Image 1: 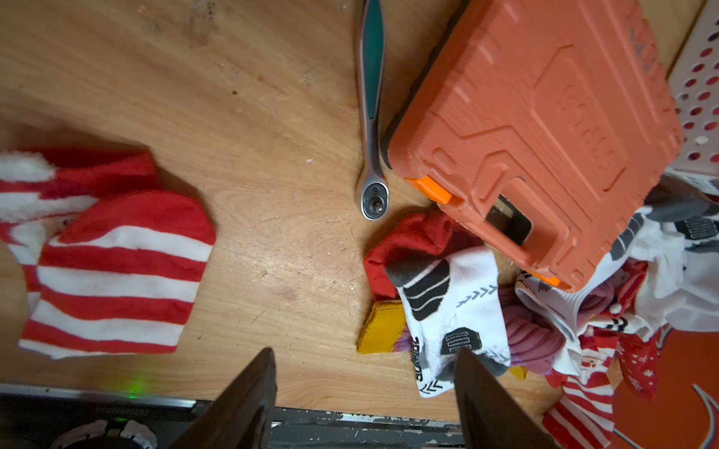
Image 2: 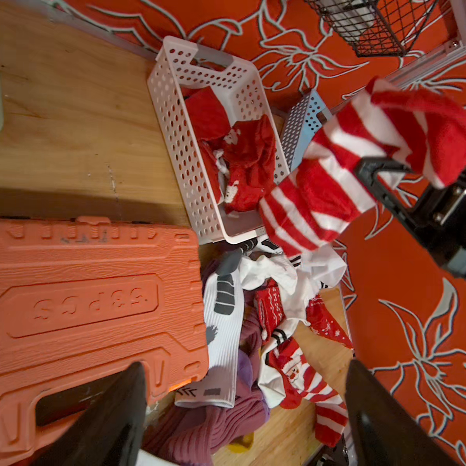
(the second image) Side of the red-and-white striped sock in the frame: right.
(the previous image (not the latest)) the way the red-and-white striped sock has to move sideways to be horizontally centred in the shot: right.
